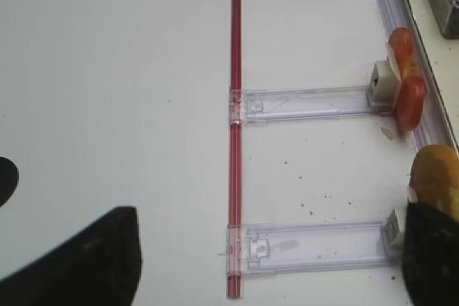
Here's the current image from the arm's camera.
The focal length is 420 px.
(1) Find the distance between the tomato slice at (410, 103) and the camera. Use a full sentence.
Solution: From the lens, the tomato slice at (410, 103) is about 34.3 cm away.
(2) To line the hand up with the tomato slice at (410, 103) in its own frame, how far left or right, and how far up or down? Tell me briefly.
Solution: Go 11.4 cm right and 3.0 cm down.
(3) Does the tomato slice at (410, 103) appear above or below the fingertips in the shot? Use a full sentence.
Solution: The tomato slice at (410, 103) appears above the fingertips in the shot.
